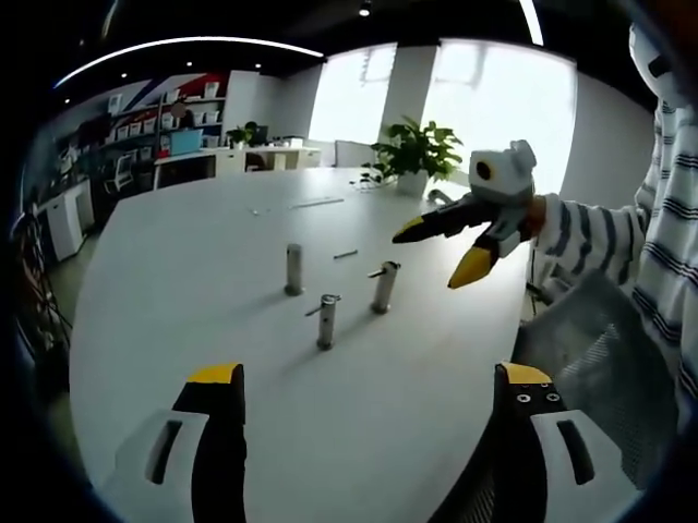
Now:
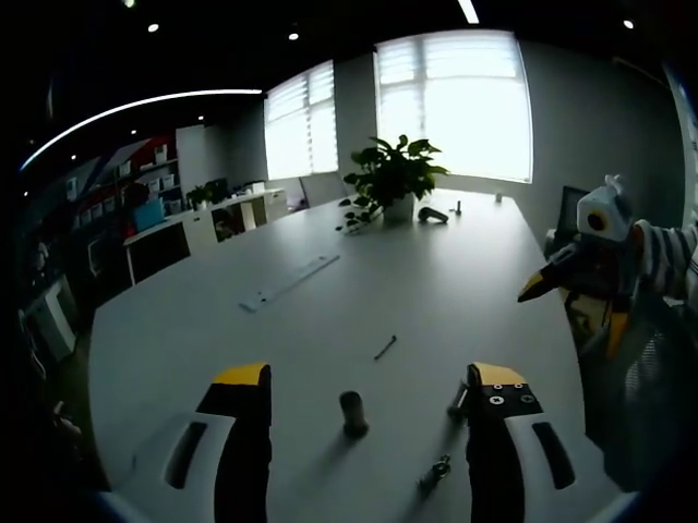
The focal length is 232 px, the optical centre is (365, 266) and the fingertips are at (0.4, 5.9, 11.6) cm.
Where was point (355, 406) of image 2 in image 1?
[297, 260]
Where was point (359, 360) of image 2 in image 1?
[322, 256]
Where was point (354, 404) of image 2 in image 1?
[297, 258]
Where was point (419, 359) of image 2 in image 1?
[368, 268]
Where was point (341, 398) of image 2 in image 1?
[288, 249]
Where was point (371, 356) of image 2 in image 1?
[332, 255]
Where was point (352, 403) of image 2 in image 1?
[296, 257]
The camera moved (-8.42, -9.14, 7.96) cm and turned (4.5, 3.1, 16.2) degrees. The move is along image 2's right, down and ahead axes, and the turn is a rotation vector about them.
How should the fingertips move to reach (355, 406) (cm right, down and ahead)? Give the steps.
In image 1: (297, 260)
Lens distortion: too large to triangulate
Depth ~ 17.2 cm
Right of the camera ~ -0.8 cm
Down from the camera ~ 12.0 cm
From the fingertips = (right, down, depth) - fingertips = (-0.8, 12.0, 17.2) - (0.4, 5.9, 11.6) = (-1.2, 6.1, 5.6) cm
Would closing now pinch that exact spot? no
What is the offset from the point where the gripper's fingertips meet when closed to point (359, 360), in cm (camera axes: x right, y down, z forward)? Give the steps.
In image 1: (322, 256)
Lens distortion: too large to triangulate
Depth ~ 29.9 cm
Right of the camera ~ -0.8 cm
Down from the camera ~ 12.8 cm
From the fingertips = (right, down, depth) - fingertips = (-0.8, 12.8, 29.9) - (0.4, 5.9, 11.6) = (-1.2, 6.9, 18.3) cm
Would closing now pinch that exact spot? no
